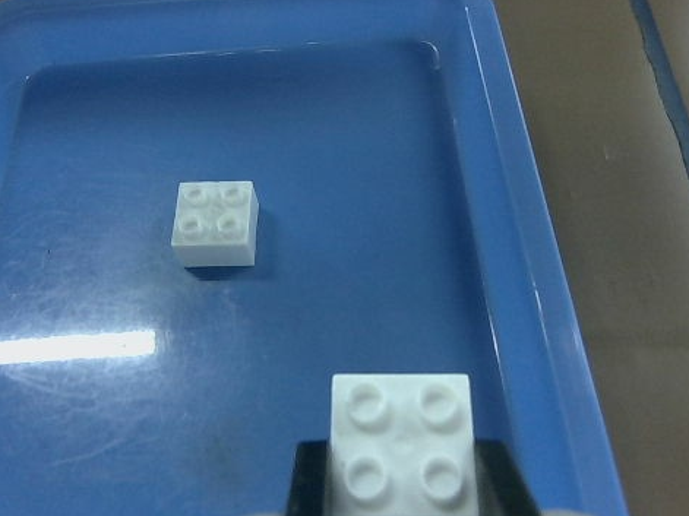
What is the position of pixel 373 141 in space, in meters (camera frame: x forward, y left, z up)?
(0.328, -0.014, 0.057)

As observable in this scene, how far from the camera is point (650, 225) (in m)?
0.302

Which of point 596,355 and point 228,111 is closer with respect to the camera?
point 596,355

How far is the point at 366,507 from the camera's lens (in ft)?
0.486

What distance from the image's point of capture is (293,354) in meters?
0.277

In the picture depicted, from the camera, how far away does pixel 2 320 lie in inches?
11.36

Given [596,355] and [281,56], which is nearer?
[596,355]

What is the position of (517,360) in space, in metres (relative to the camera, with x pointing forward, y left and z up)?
(0.263, -0.067, -0.040)

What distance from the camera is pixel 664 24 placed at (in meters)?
0.361

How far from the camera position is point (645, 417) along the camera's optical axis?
0.854ft

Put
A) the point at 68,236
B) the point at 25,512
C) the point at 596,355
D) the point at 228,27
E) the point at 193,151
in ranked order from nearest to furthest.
the point at 25,512 < the point at 596,355 < the point at 68,236 < the point at 193,151 < the point at 228,27

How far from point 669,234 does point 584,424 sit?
116 millimetres

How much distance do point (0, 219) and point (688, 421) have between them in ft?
0.997

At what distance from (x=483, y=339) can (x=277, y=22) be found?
195 millimetres

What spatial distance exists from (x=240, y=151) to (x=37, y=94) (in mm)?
115

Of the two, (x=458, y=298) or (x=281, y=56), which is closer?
(x=458, y=298)

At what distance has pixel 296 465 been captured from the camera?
147mm

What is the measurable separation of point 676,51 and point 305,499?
32.4 centimetres

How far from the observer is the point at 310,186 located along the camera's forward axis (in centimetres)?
31.6

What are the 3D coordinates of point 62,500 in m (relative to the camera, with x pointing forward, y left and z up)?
(0.253, 0.103, -0.089)

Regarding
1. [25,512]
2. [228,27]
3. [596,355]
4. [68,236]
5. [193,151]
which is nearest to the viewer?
[25,512]

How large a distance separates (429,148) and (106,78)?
0.172 meters

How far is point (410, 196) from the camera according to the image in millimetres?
311
